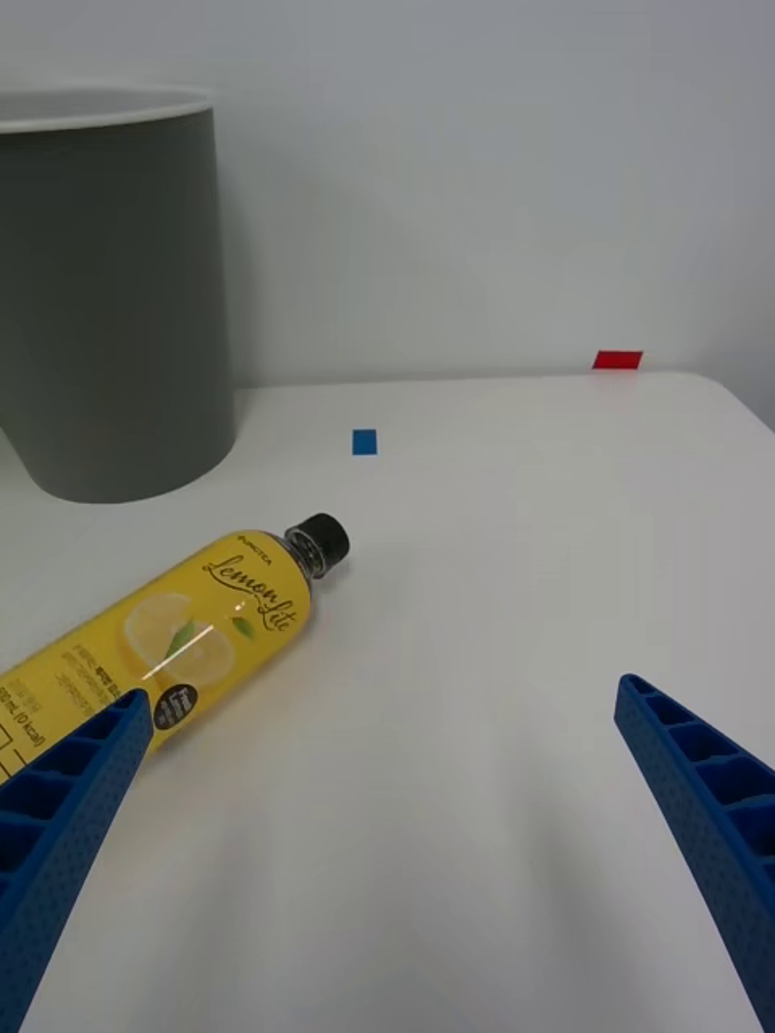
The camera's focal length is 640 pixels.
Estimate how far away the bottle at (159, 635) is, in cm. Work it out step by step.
True span ≈ 6.2 cm
Edge pixels: (132, 592), (205, 708)
Span in pixels = √((205 − 132)² + (708 − 592)²) = 137 px
Distance from the camera = focal length × true span / span in pixels = 640 × 6.2 / 137 = 29.0 cm
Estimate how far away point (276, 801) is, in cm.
27.3
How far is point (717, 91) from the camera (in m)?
0.46
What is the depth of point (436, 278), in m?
0.54
